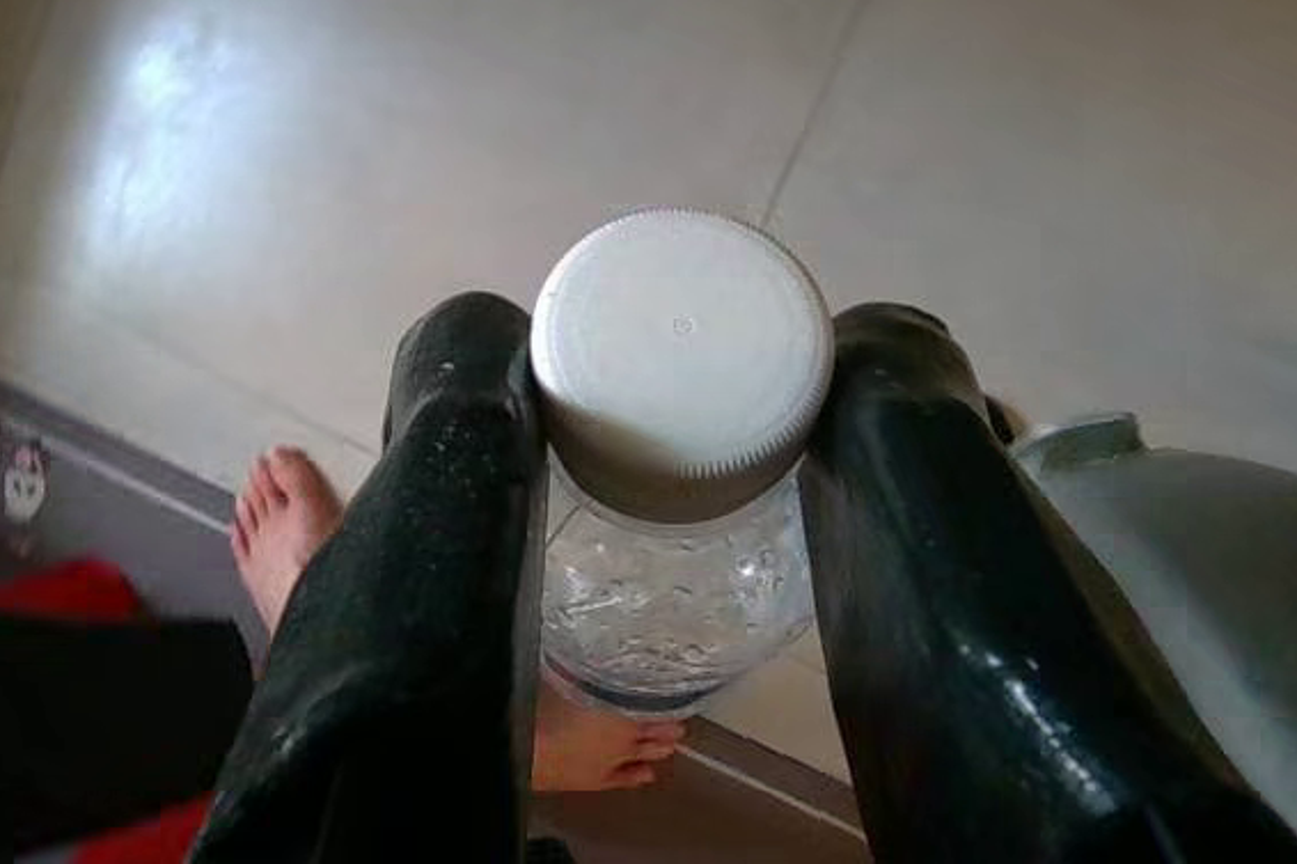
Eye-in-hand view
Question: How far should the jaws open to grab the white cap in mm? A rough figure will do.
Answer: About 26 millimeters across.

Question: What depth does the camera see the white cap at in mm? A rough figure will do.
Answer: Depth: 83 millimeters.

